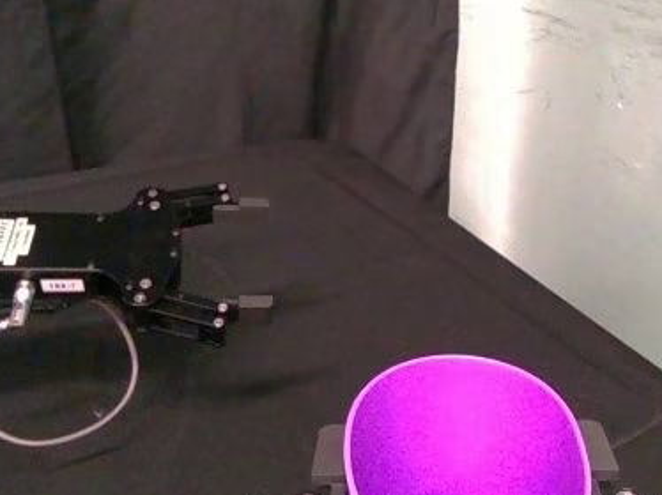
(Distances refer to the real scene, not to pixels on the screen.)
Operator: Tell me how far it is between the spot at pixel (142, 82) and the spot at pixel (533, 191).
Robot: Looks like 0.566 metres.
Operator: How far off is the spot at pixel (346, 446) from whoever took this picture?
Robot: The spot at pixel (346, 446) sits about 0.148 metres away.
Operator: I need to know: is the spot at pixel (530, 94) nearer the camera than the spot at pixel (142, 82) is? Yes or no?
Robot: no
